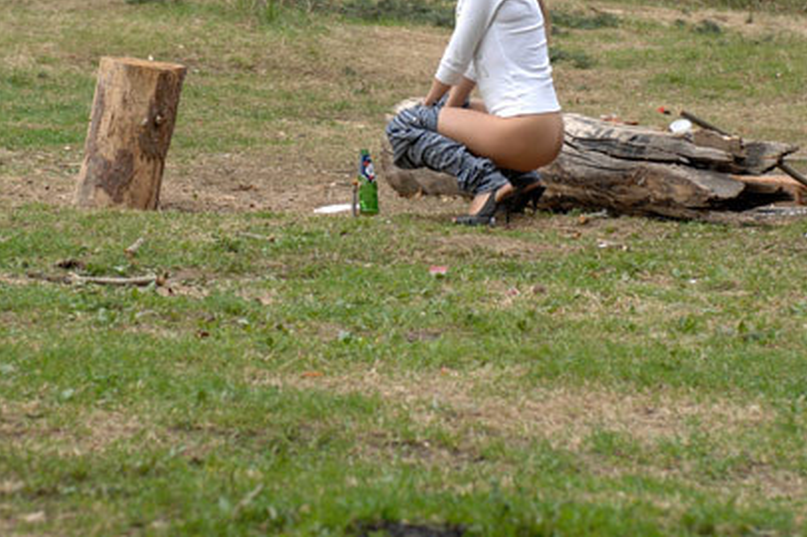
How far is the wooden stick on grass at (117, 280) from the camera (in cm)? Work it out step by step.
Edge pixels: (73, 280), (160, 280)
True size ≈ 32.4 cm
Size in pixels = 160 - 73 = 87 px
Focal length ≈ 3400 px
Depth = focal length * true size / size in pixels = 3400 * 32.4 / 87 = 1266.2 cm
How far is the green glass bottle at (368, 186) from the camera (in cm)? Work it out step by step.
Edge pixels: (367, 149), (367, 215)
True size ≈ 31.3 cm
Size in pixels = 215 - 149 = 66 px
Depth = focal length * true size / size in pixels = 3400 * 31.3 / 66 = 1612.4 cm
